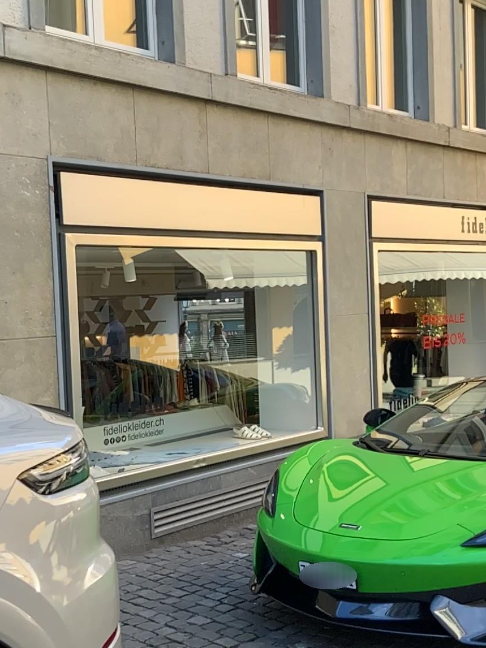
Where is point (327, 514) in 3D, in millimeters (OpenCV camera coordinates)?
(389, 871, 4138)

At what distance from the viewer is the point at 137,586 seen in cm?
485

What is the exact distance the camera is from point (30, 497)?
230 cm

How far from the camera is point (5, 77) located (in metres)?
4.84

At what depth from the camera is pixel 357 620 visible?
424cm

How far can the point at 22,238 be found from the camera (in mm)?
4964

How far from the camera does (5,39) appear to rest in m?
4.75

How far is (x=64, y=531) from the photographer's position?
2.36m

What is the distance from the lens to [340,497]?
425 cm

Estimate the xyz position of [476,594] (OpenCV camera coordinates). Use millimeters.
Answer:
(990, 1149, 3825)

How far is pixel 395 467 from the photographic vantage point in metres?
4.55
